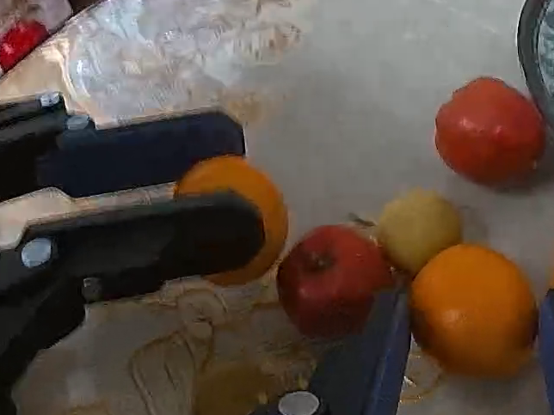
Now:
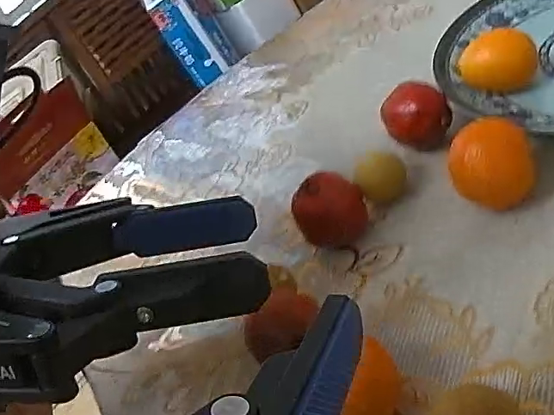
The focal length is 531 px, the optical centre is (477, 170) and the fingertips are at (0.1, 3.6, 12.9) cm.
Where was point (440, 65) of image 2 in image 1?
[527, 51]
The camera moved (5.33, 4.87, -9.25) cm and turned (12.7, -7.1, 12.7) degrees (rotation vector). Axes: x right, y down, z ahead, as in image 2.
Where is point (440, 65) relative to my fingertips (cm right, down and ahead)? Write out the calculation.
Same point in image 1: (527, 51)
Lens distortion: small
Corrected for the turn = (527, 51) rotated by (-12.7, 7.1, -12.7) degrees = (578, 154)
Parallax in x = 578 - 440 = 138 px
Pixels from centre = 578 - 477 = 101 px
Depth = (focal length * move right - pixels from centre * move ahead) / parallax = (531 * 5.33 - 101 * (-9.25)) / 138 = (2830.23 - (-934.25)) / 138 = 3764.48 / 138 = 27.3 cm
Right of the camera = (x - centre x) * depth / focal length = (440 - 477) * 27.3 / 531 = -1.9 cm
Down from the camera = (y - centre y) * depth / focal length = (65 - 170) * 27.3 / 531 = -5.4 cm
From the fingertips = (right, down, depth) - fingertips = (-1.9, -5.4, 27.3) - (0.1, 3.6, 12.9) = (-2.0, -9.0, 14.4) cm
Between the fingers? no
